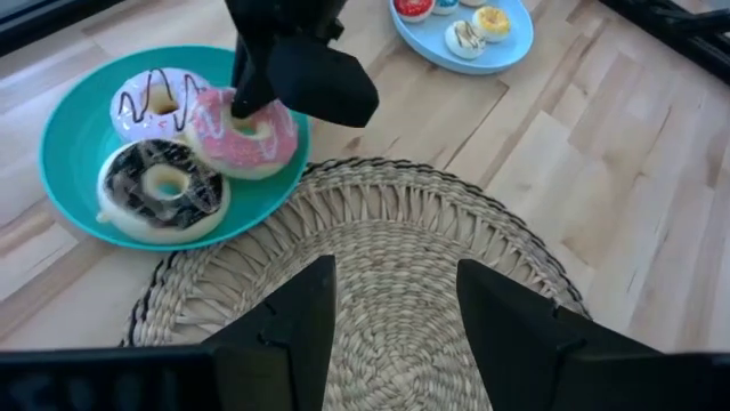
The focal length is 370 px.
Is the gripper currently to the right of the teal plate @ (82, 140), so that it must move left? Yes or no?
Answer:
yes
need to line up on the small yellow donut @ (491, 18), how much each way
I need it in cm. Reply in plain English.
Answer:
In its own frame, the gripper should go toward the small yellow donut @ (491, 18) by 13.5 cm right and 12.0 cm up.
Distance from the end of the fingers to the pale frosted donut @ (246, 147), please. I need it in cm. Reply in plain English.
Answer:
Measured from the fingertips, the pale frosted donut @ (246, 147) is 21.4 cm away.
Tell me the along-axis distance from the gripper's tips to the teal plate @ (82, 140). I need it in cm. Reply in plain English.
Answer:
The fingertips would come level with the teal plate @ (82, 140) after a forward move of 20.3 cm.
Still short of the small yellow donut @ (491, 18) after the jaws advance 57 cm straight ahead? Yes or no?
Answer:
no
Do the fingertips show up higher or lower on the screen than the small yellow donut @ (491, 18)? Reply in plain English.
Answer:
In the picture, the fingertips appear lower than the small yellow donut @ (491, 18).
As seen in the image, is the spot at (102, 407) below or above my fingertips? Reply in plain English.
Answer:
The spot at (102, 407) appears below the fingertips in the image.
